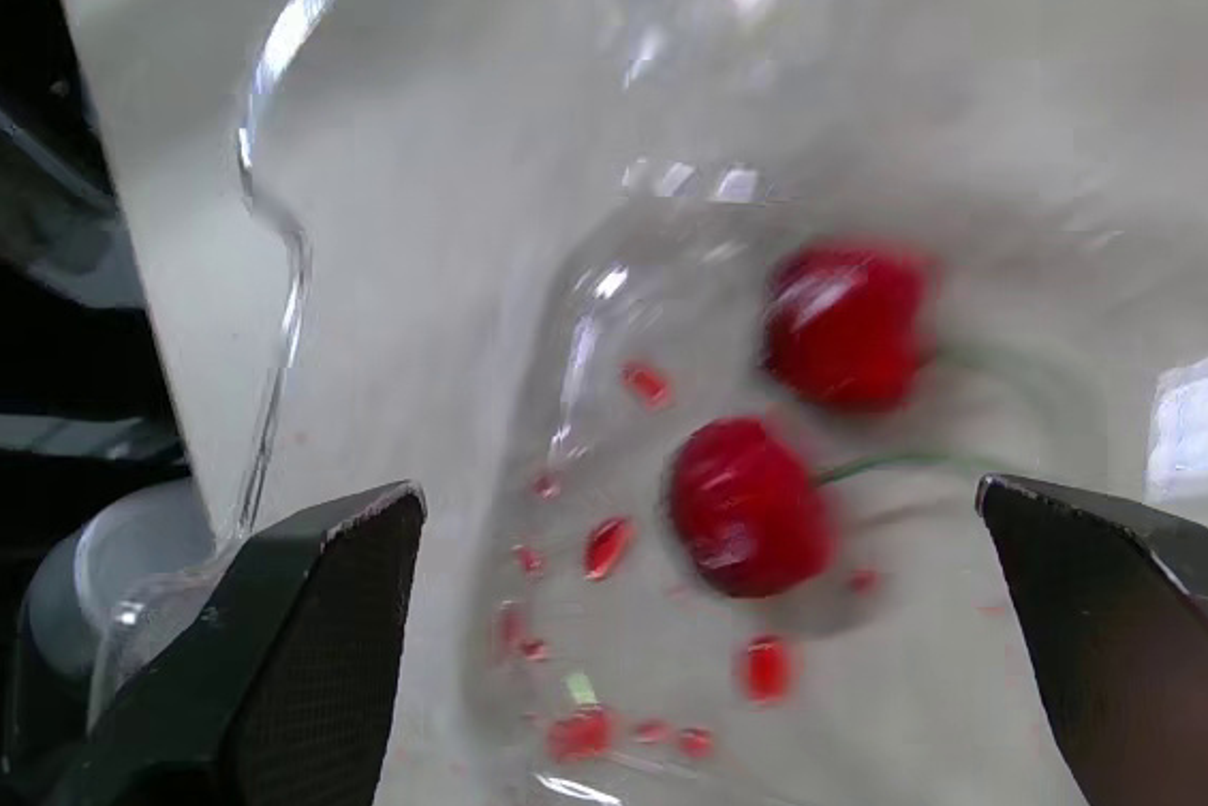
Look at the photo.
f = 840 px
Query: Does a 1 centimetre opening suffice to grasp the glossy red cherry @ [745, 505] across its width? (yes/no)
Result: No
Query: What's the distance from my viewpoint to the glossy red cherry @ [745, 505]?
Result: About 14.3 centimetres
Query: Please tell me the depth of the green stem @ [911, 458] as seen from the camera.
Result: About 14.1 centimetres
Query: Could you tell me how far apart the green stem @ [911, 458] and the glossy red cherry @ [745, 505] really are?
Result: About 2.9 centimetres
